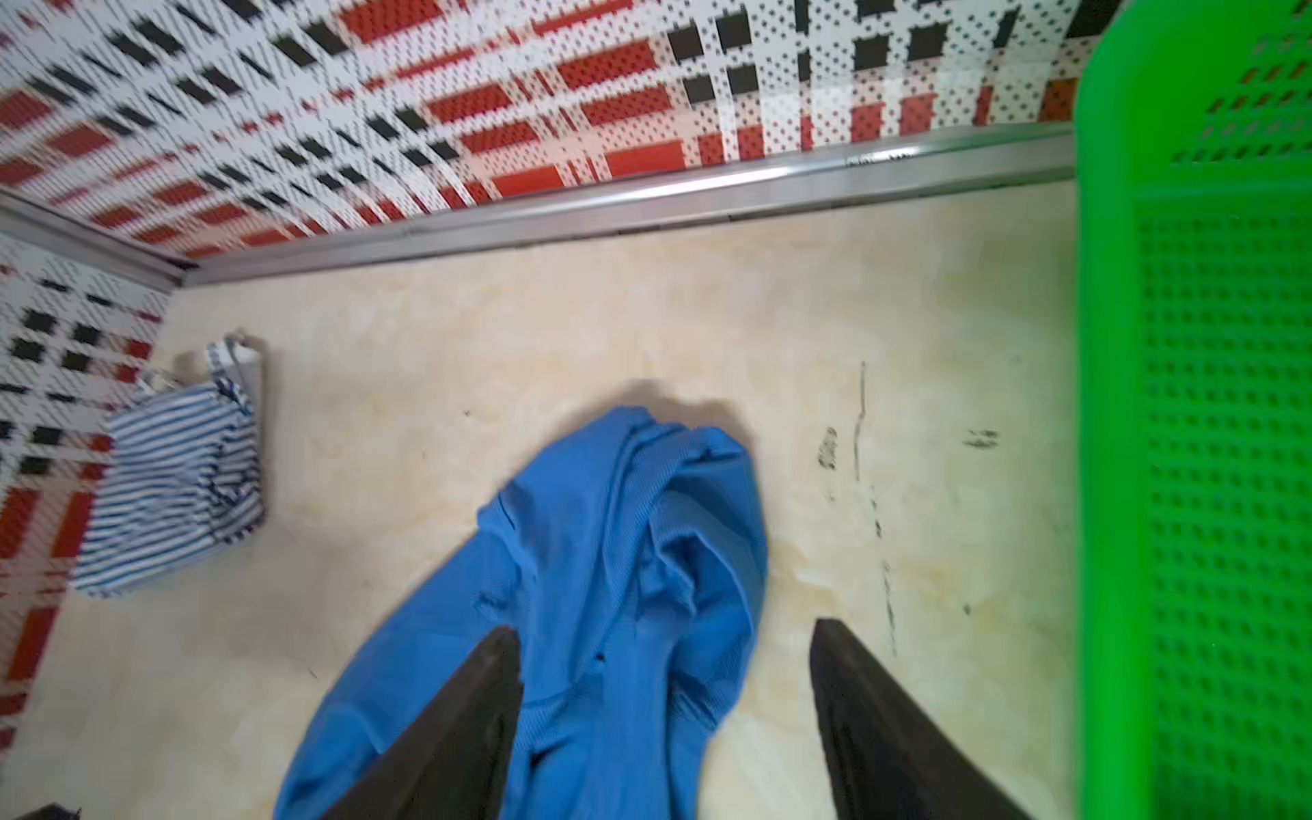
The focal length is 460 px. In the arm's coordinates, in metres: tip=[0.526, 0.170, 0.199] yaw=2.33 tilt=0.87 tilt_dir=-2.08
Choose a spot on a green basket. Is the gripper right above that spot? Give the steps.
Green basket: at (1196, 89)
Where the gripper would land: (765, 612)
Offset right in the image ≈ 0.204 m
Offset up in the image ≈ 0.196 m
Image right, in the arm's axes = (cos(yaw), sin(yaw)) = (cos(2.33), sin(2.33)) = (-0.688, 0.725)
Image up, in the arm's axes = (-sin(yaw), cos(yaw)) = (-0.725, -0.688)
Move = offset right × image right + offset up × image up = 0.204 × (-0.688, 0.725) + 0.196 × (-0.725, -0.688) = (-0.282, 0.013) m
New position = tip + move = (0.526, 0.170) + (-0.282, 0.013) = (0.244, 0.183) m
Distance to move = √((-0.282)² + 0.013²) = 0.282 m
Lined up (within 0.02 m)? 0.282 ≥ 0.02, so no
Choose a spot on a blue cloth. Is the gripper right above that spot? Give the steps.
Blue cloth: at (612, 556)
Where the gripper would land: (765, 612)
Offset right in the image ≈ -0.081 m
Offset up in the image ≈ 0.028 m
Image right, in the arm's axes = (cos(yaw), sin(yaw)) = (cos(2.33), sin(2.33)) = (-0.688, 0.725)
Image up, in the arm's axes = (-sin(yaw), cos(yaw)) = (-0.725, -0.688)
Move = offset right × image right + offset up × image up = -0.081 × (-0.688, 0.725) + 0.028 × (-0.725, -0.688) = (0.035, -0.078) m
New position = tip + move = (0.526, 0.170) + (0.035, -0.078) = (0.561, 0.092) m
Distance to move = √(0.035² + (-0.078)²) = 0.085 m
Lined up (within 0.02 m)? 0.085 ≥ 0.02, so no
